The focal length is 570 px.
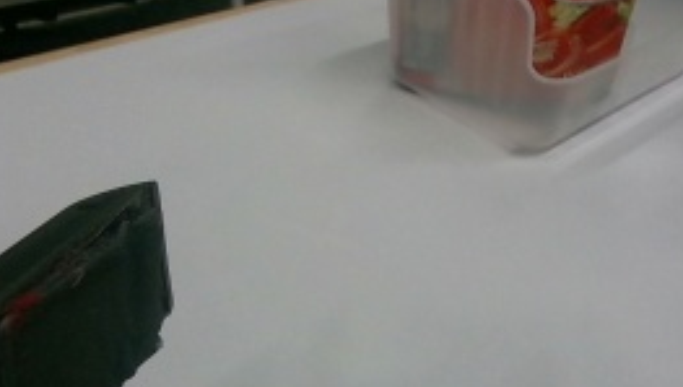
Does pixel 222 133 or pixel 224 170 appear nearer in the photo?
pixel 224 170

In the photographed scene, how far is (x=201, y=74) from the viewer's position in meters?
0.399

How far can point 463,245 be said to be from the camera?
261mm

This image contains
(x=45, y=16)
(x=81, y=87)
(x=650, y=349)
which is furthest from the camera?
(x=45, y=16)

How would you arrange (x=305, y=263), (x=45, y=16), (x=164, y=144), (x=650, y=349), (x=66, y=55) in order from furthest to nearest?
1. (x=45, y=16)
2. (x=66, y=55)
3. (x=164, y=144)
4. (x=305, y=263)
5. (x=650, y=349)

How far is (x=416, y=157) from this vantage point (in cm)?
31.8

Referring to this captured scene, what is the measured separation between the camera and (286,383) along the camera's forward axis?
0.676 ft

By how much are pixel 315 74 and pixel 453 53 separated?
0.115 metres

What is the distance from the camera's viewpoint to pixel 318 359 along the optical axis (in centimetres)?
21.3

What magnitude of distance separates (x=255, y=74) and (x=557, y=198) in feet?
0.730

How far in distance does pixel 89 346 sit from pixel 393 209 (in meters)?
0.218

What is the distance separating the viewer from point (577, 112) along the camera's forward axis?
0.314 meters

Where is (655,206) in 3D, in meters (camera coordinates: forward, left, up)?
(0.282, -0.165, -0.007)

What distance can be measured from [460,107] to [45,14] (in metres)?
2.154

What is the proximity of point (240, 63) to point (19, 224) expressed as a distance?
190 mm

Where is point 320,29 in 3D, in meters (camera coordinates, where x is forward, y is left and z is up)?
(0.460, 0.016, 0.133)

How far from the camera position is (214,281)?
0.246 meters

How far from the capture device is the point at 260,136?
0.335 m

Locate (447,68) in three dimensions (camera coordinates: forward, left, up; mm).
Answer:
(328, -63, 73)

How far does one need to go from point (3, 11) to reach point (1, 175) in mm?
2045

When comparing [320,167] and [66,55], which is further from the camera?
[66,55]

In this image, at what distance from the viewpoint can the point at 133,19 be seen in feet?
7.025

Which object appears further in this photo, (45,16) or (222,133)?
(45,16)
